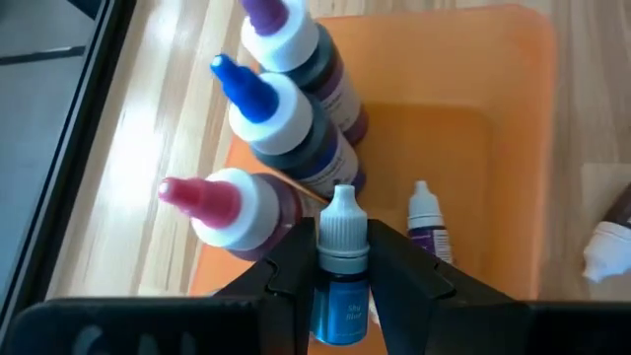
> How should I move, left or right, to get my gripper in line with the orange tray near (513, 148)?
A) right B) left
A
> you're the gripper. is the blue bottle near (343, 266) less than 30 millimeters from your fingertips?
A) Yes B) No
A
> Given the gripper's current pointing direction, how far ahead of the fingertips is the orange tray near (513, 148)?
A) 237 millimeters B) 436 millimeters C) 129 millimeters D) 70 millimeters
D
